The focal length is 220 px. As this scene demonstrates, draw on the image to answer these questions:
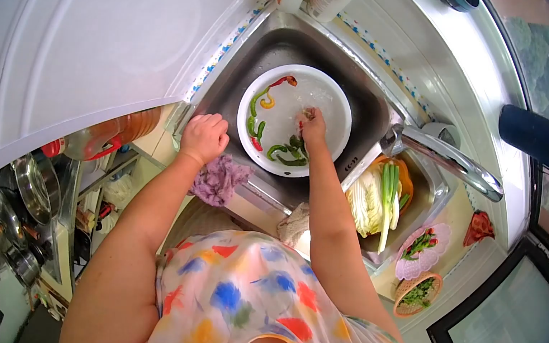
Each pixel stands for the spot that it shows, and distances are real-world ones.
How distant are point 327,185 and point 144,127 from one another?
1.326ft

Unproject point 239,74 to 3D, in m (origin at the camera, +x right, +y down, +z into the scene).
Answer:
(-0.089, -0.256, 0.533)

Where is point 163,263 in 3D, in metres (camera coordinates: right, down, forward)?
(-0.170, 0.140, 0.284)

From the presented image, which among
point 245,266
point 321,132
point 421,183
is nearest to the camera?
point 245,266

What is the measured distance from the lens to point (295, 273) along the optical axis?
0.294m

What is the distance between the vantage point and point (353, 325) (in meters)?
0.210

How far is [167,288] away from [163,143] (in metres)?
0.356

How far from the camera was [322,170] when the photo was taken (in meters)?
0.495

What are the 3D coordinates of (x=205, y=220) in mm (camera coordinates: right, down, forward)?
(-207, 146, 630)

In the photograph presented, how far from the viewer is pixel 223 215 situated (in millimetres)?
676

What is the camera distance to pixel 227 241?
0.349m

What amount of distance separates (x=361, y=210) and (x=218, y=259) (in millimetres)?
486

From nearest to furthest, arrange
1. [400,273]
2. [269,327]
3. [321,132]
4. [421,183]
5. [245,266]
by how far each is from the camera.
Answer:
[269,327]
[245,266]
[321,132]
[400,273]
[421,183]

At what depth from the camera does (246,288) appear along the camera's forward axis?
0.812 ft

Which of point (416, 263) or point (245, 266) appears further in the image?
point (416, 263)

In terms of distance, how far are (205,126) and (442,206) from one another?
2.495 ft

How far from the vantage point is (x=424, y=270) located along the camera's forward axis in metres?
0.623

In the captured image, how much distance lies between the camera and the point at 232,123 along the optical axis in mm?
630

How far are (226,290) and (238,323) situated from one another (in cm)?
4.4

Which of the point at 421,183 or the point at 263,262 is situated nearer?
the point at 263,262

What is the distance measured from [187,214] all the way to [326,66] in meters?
0.647

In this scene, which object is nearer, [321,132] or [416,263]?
[321,132]

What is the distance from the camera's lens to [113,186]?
1103 millimetres
